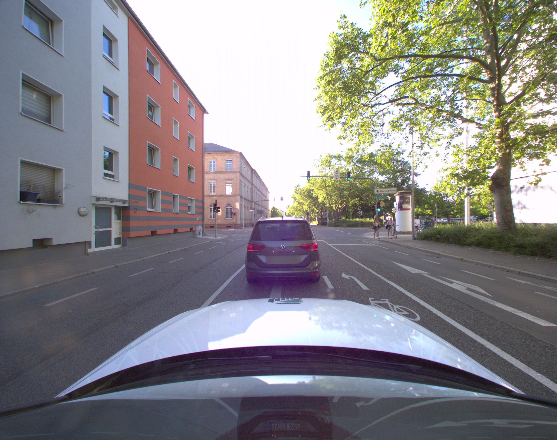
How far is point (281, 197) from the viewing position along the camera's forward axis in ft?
133

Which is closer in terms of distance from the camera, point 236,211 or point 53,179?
point 53,179

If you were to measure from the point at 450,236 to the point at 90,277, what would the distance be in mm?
15873

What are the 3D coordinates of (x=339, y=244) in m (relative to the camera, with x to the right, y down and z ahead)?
(3.63, 1.60, 13.21)

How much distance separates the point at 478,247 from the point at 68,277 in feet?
51.8

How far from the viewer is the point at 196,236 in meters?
18.8

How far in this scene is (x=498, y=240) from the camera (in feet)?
29.5

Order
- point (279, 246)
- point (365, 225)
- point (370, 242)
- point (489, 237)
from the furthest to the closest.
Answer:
point (365, 225), point (370, 242), point (489, 237), point (279, 246)

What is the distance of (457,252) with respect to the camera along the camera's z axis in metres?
9.58

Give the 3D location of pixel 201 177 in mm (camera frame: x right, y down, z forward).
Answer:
(-7777, -3855, 19933)

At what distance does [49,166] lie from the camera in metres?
7.30

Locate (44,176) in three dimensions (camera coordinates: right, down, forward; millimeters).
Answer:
(-8457, -1494, 7419)

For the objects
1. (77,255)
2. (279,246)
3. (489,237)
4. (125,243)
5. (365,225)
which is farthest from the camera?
(365,225)

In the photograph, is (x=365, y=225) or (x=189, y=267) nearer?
(x=189, y=267)

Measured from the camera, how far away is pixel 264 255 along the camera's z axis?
455cm

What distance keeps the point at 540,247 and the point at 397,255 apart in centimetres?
458

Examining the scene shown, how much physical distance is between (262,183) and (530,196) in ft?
188

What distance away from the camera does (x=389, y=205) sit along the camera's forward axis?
42807 mm

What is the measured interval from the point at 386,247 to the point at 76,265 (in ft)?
45.5

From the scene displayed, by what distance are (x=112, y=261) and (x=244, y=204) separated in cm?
3328

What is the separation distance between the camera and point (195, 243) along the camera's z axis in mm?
13769

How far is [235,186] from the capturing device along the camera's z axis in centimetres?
3731

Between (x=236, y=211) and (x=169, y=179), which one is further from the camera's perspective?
(x=236, y=211)
